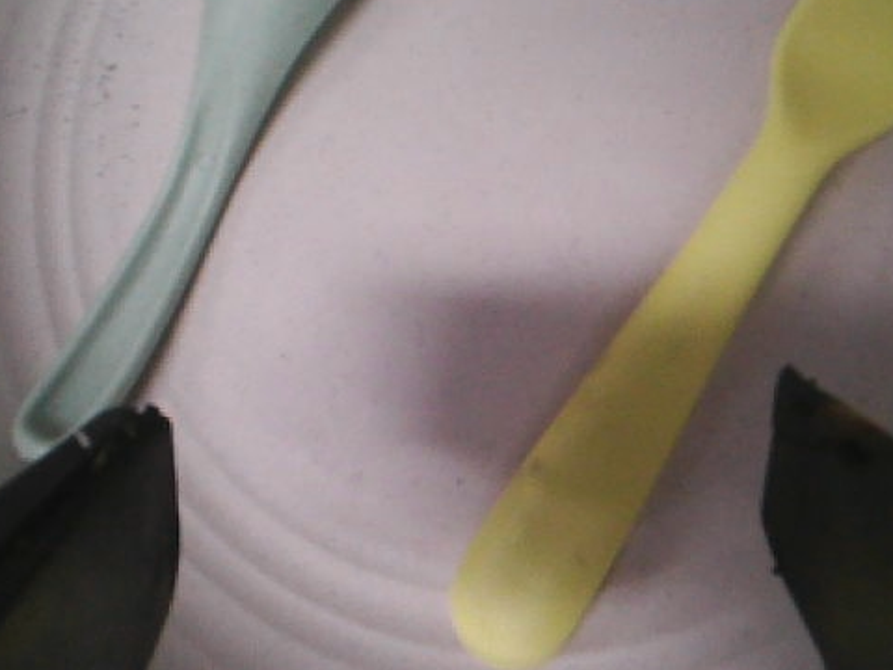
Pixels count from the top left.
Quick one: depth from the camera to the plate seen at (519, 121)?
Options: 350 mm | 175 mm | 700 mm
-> 175 mm
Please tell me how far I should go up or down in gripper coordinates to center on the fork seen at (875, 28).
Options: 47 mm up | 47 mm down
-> 47 mm up
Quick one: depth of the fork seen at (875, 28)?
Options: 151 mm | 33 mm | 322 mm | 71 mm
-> 151 mm
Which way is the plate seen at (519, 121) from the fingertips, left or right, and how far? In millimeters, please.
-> 11 mm right.
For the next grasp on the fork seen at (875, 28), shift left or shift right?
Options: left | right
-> right
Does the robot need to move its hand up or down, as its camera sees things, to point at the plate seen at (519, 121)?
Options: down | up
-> up
